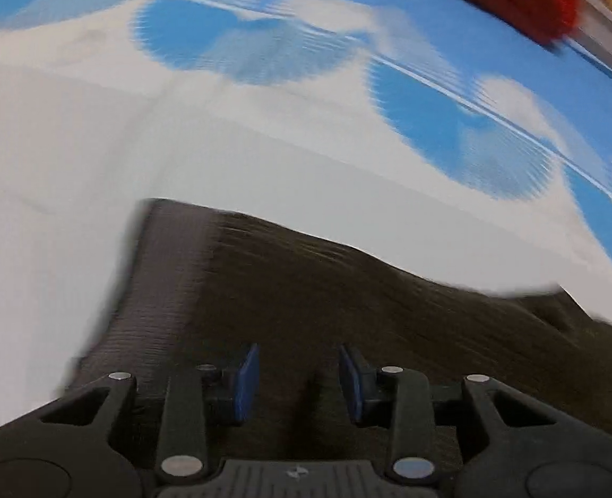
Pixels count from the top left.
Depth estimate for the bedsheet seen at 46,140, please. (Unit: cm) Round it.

~28 cm

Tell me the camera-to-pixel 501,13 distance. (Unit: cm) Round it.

~67 cm

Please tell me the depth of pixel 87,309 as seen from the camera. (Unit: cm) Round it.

~23 cm

